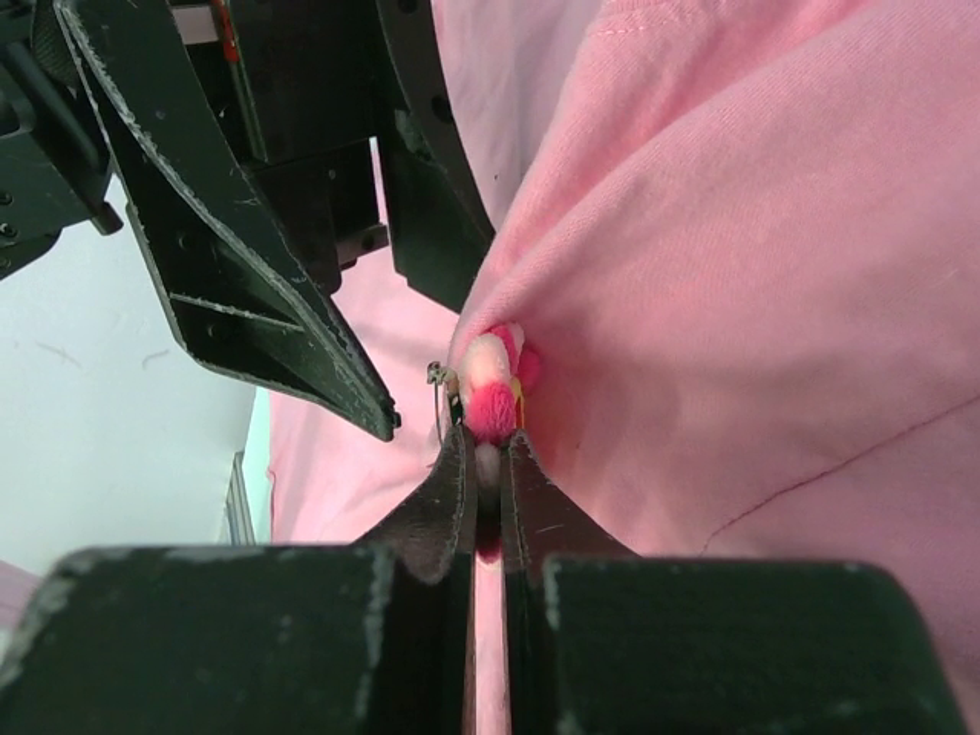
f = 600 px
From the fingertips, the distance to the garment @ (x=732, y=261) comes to 7.5 cm.
